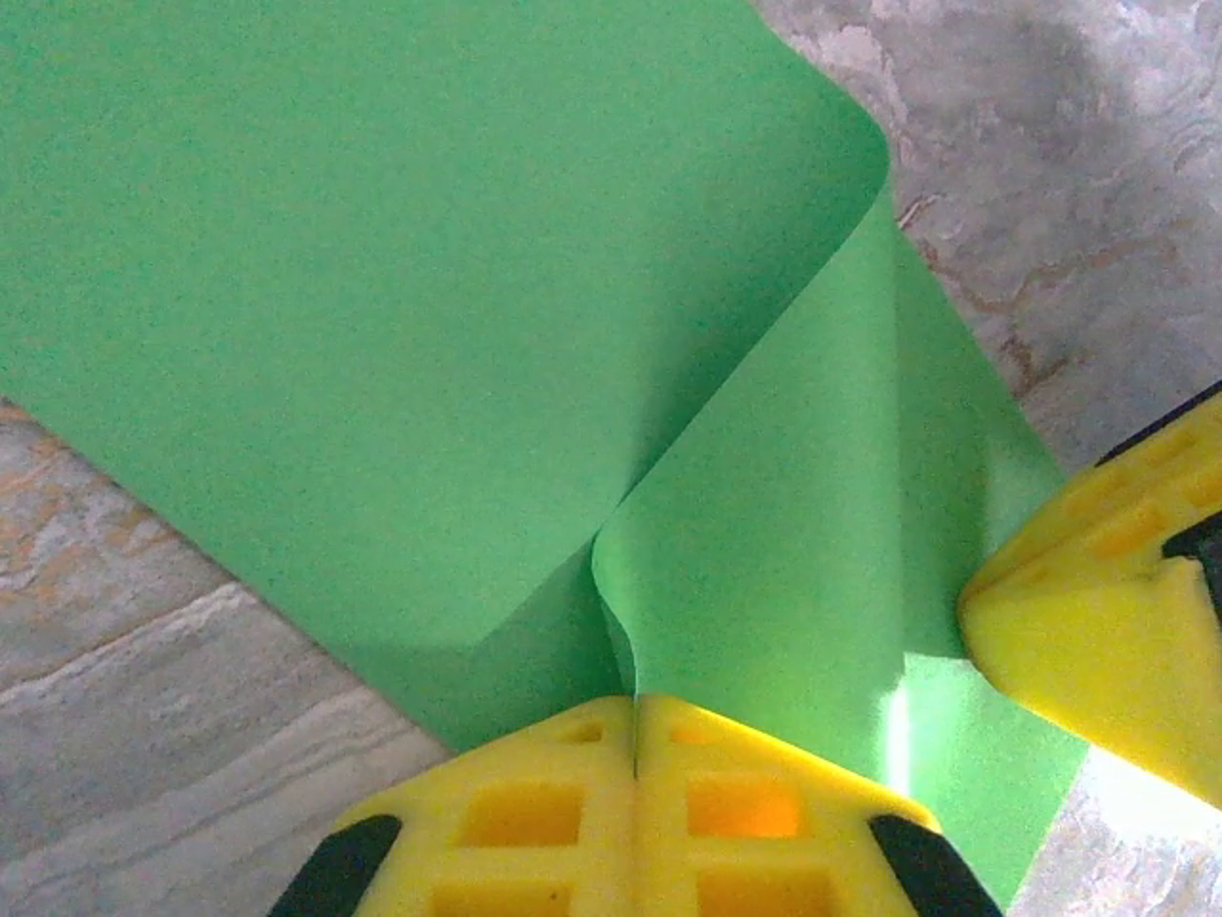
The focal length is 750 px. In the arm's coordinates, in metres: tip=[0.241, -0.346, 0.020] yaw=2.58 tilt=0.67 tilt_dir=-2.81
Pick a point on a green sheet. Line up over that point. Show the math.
Green sheet: at (379, 285)
Where the gripper would land: (621, 735)
Gap right in the image: about -0.031 m
Gap up in the image: about 0.054 m
Image right, in the arm's axes = (cos(yaw), sin(yaw)) = (cos(2.58), sin(2.58)) = (-0.846, 0.533)
Image up, in the arm's axes = (-sin(yaw), cos(yaw)) = (-0.533, -0.846)
Move = gap right * image right + gap up * image up = -0.031 * (-0.846, 0.533) + 0.054 * (-0.533, -0.846) = (-0.003, -0.062) m
Goal = tip + move = (0.241, -0.346) + (-0.003, -0.062) = (0.238, -0.408) m
Distance to move = sqrt((-0.003)^2 + (-0.062)^2) = 0.062 m
Lined up to begin with (within 0.02 m)? 0.062 >= 0.02, so no
